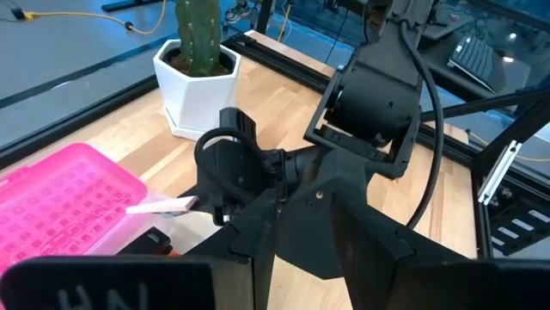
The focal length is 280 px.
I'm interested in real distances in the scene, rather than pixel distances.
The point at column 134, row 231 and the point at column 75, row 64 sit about 226.0 centimeters from each other.
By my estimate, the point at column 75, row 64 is 201.4 centimeters from the camera.
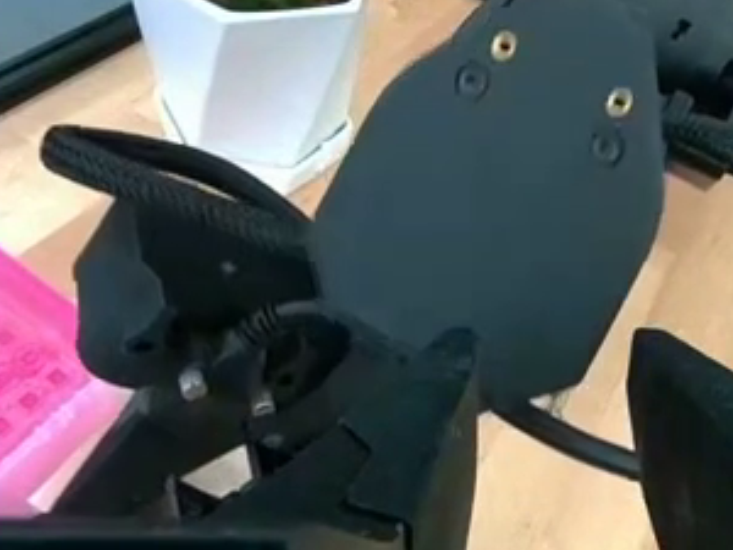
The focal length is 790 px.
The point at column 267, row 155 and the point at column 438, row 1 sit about 32.1 centimeters from each other.
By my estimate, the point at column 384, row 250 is 14.3 centimeters from the camera.
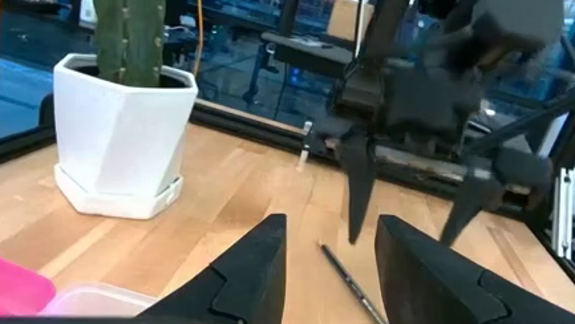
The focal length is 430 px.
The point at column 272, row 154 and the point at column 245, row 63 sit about 284.2 centimeters from each other.
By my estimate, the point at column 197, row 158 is 63.5 centimeters from the camera.
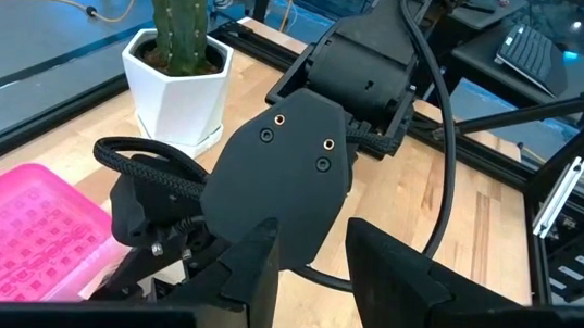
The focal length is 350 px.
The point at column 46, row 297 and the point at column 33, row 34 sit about 252.3 centimeters from each other.
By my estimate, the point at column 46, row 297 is 31.6 centimeters from the camera.
